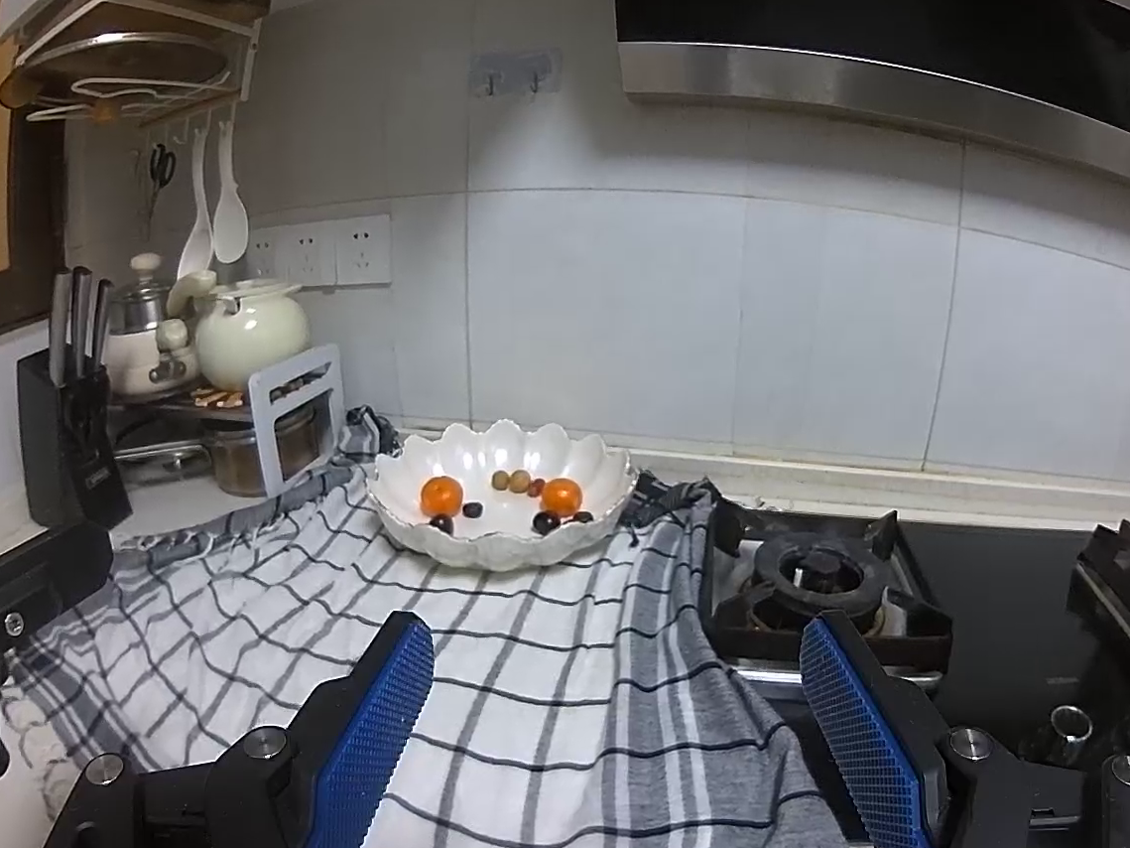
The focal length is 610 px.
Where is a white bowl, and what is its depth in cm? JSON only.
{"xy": [500, 544], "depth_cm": 51.9}
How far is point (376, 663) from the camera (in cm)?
9.6
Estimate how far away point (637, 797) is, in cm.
33.4
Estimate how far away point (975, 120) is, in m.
0.480
